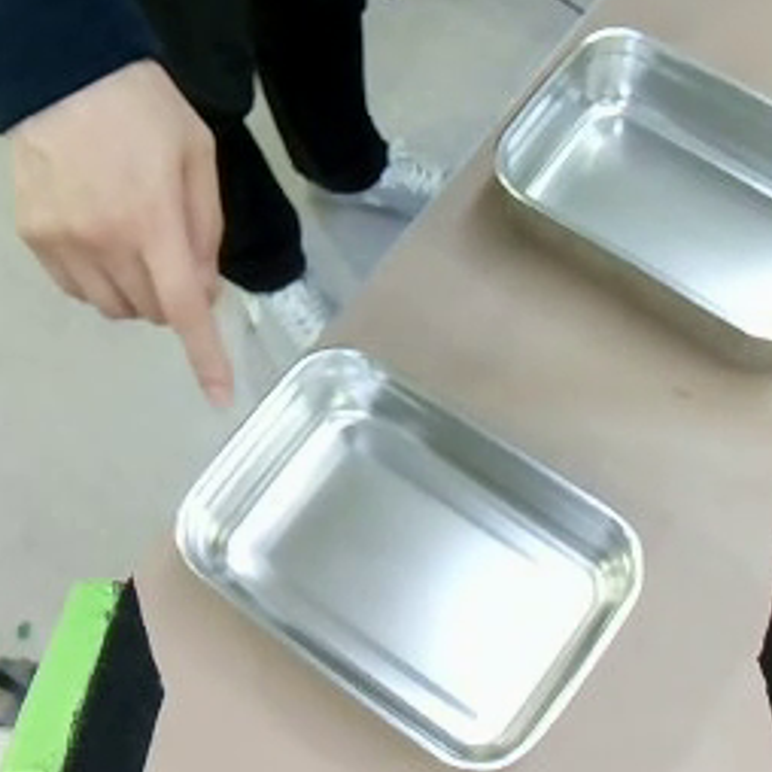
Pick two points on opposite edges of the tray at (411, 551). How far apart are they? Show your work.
Real size: about 13.1 cm
Opposite edges: (323, 669), (497, 438)
Apparent size = sqrt((497 - 323)^2 + (669 - 438)^2) = 289 px
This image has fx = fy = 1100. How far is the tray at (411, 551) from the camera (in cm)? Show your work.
Depth = focal length * real size / apparent size = 1100 * 13.1 / 289 = 49.9 cm
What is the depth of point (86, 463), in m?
1.519
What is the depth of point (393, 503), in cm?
52.3
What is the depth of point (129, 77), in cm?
43.4
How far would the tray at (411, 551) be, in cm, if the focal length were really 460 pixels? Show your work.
Depth = focal length * real size / apparent size = 460 * 13.1 / 289 = 20.9 cm
